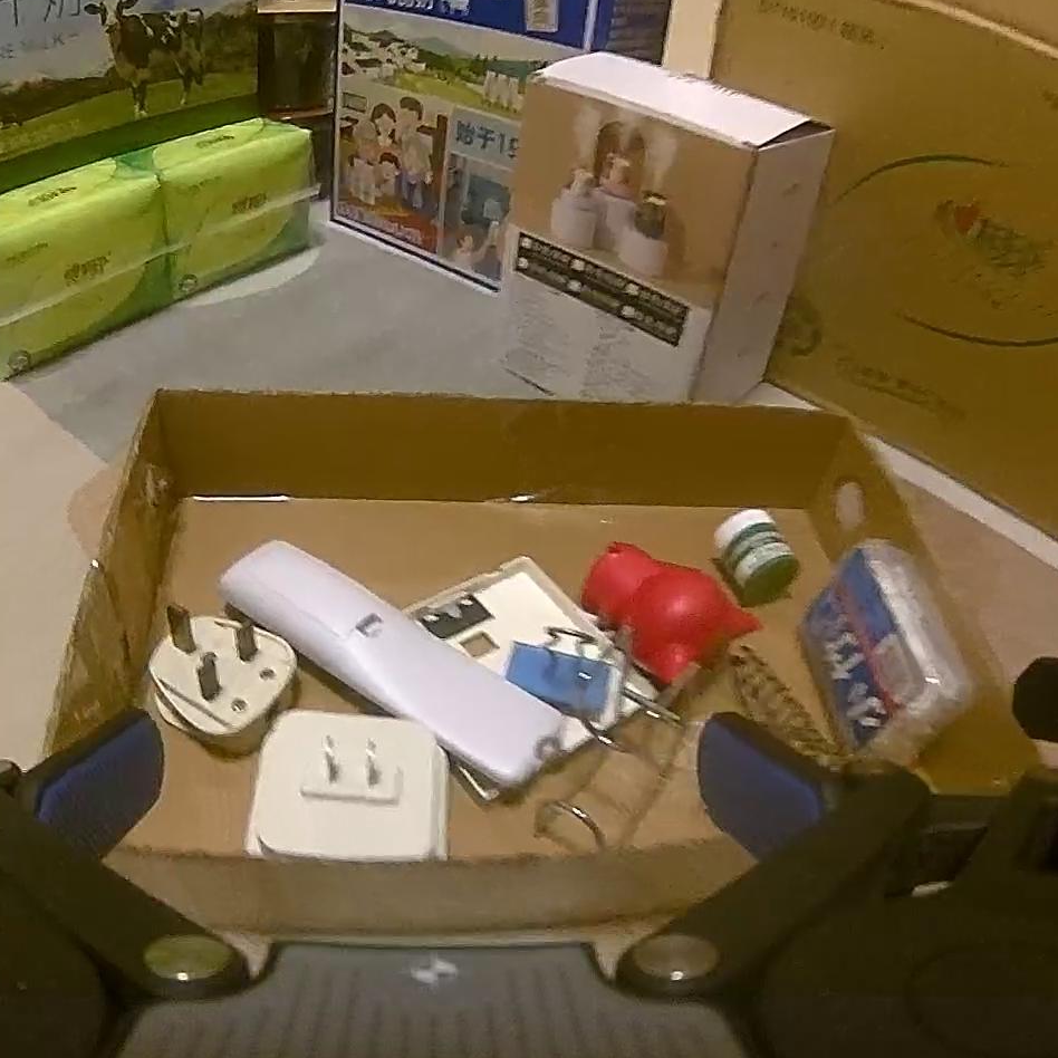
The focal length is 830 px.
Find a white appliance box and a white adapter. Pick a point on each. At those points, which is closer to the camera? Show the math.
White appliance box: pixel (663, 233), depth ≈ 38.1 cm
White adapter: pixel (343, 792), depth ≈ 24.8 cm
Compare the depths: 24.8 < 38.1
Answer: white adapter
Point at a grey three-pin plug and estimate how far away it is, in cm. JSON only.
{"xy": [217, 674], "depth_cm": 29.1}
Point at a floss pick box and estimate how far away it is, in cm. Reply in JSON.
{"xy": [881, 656], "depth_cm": 29.3}
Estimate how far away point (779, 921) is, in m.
0.063
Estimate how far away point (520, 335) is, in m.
0.479
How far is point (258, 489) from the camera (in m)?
0.388
